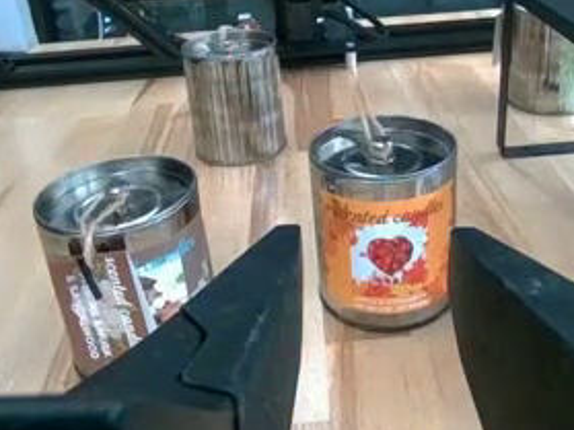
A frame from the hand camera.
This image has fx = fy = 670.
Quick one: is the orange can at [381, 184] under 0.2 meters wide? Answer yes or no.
yes
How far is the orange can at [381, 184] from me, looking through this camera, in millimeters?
Close to 313 millimeters.
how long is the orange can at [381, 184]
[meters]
0.112 meters end to end.
